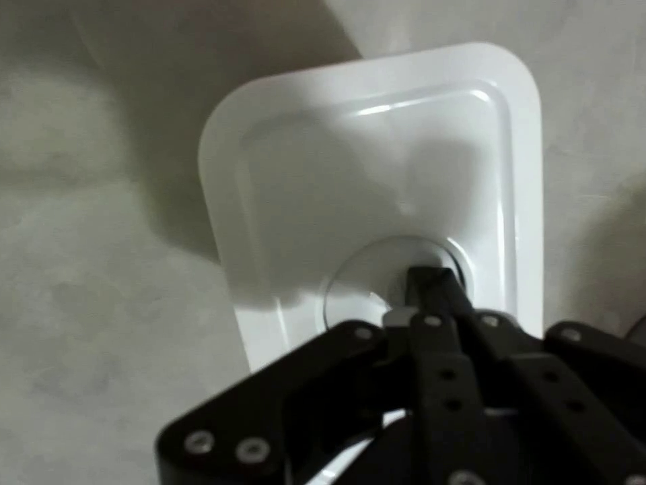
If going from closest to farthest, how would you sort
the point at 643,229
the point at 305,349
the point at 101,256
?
1. the point at 305,349
2. the point at 101,256
3. the point at 643,229

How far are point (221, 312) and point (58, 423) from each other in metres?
0.14

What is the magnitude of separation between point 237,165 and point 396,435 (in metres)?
0.09

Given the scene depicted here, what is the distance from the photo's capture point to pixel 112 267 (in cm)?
31.3

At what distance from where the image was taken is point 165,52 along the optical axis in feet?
0.90

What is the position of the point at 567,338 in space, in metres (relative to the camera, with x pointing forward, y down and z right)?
(0.115, 0.023, 0.058)

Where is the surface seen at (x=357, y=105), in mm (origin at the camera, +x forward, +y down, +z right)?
(145, -40, 10)

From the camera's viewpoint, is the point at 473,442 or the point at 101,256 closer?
the point at 473,442

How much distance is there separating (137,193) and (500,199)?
218 mm

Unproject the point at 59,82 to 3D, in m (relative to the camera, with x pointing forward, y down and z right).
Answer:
(0.271, -0.085, -0.140)

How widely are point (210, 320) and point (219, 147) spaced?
8.40 inches

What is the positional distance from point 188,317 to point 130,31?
6.90 inches

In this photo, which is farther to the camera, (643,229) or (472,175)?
(643,229)

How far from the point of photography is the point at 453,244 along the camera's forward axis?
16.6cm

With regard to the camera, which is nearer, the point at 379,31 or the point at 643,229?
the point at 379,31

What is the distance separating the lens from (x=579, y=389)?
3.59 inches

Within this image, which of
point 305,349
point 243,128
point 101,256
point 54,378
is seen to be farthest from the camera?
point 54,378

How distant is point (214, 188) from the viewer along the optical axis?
0.488ft

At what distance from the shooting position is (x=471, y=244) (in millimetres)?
166

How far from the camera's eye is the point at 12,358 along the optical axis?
32.5 cm

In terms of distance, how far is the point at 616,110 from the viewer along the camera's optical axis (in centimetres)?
33.0

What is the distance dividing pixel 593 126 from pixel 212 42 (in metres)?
0.26

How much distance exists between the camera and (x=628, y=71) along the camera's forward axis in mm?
321
